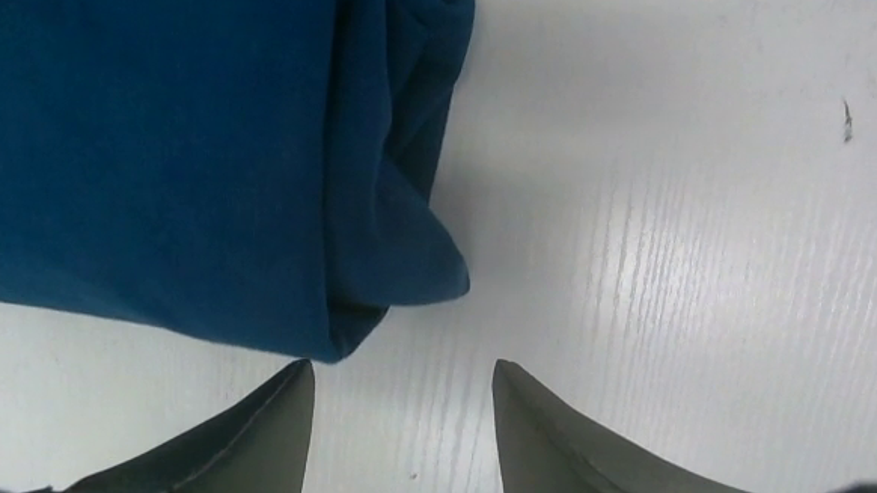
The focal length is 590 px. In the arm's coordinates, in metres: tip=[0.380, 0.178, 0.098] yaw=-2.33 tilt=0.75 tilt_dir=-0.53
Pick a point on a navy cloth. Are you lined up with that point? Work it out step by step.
Navy cloth: at (183, 136)
Going straight down, the gripper lands at: (447, 322)
Gap right in the image: about -0.066 m
Gap up in the image: about 0.065 m
Image right, in the arm's axes = (cos(yaw), sin(yaw)) = (cos(-2.33), sin(-2.33)) = (-0.688, -0.725)
Image up, in the arm's axes = (-sin(yaw), cos(yaw)) = (0.725, -0.688)
Move = gap right * image right + gap up * image up = -0.066 * (-0.688, -0.725) + 0.065 * (0.725, -0.688) = (0.093, 0.003) m
New position = tip + move = (0.380, 0.178) + (0.093, 0.003) = (0.473, 0.181) m
Distance to move = sqrt(0.093^2 + 0.003^2) = 0.093 m
Lined up (within 0.02 m)? 0.093 >= 0.02, so no
